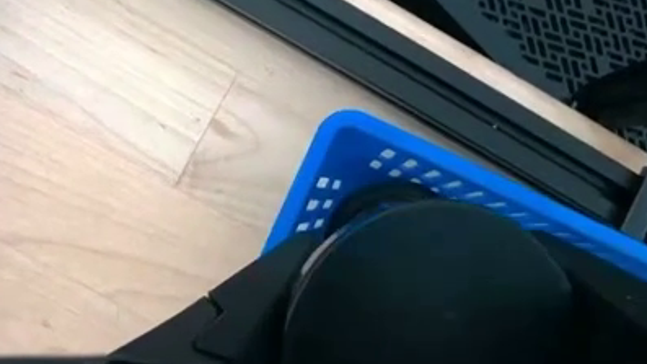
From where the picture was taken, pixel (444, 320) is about three inches away.
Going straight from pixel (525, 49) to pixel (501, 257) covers seventeen inches.
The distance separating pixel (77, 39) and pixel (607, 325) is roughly eight inches.
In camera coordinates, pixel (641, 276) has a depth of five inches.
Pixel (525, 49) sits eighteen inches from the camera.
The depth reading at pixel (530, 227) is five inches.
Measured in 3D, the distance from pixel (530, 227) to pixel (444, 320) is three inches.
